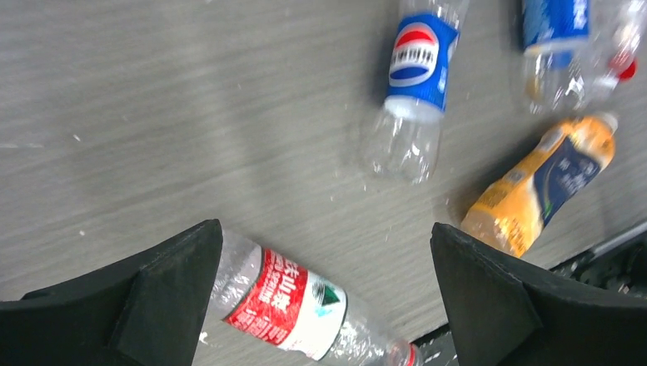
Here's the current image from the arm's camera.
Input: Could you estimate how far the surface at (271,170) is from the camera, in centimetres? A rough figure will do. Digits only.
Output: 32
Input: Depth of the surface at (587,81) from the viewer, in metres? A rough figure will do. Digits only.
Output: 0.39
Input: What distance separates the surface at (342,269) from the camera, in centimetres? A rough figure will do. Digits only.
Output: 35
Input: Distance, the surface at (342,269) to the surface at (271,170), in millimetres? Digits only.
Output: 117
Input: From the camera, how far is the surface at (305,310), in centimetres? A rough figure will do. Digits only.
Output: 28
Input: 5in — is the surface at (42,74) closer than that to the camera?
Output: no
